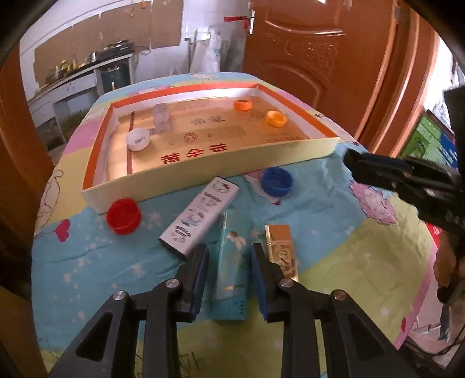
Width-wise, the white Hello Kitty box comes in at 0.024 m.
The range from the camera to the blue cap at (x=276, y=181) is 0.167 m.
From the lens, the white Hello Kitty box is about 0.125 m away.
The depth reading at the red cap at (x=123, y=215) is 0.127 m.
